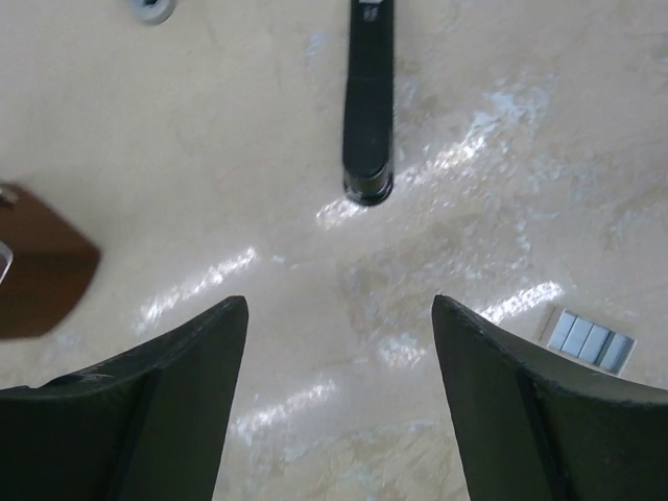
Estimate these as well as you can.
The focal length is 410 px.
**Say the depth of the slim black stapler near (368, 104). Measure in m. Number only.**
0.24

**What's the distance to the spot at pixel (32, 42) from the camera position (m)? Number only.**
0.32

**What depth would a depth sensor at the camera report for the brown metronome near (37, 271) (m)? Number only.**
0.28

**From the camera's point of view, which is nearer: the spot at pixel (68, 130) or the spot at pixel (475, 366)?**
spot at pixel (475, 366)

**For this image, determine the depth of the spot at pixel (543, 98). Measure in m. Number only.**
0.29

**quick q: the spot at pixel (482, 134) under 0.6 metres from the cam?**
yep

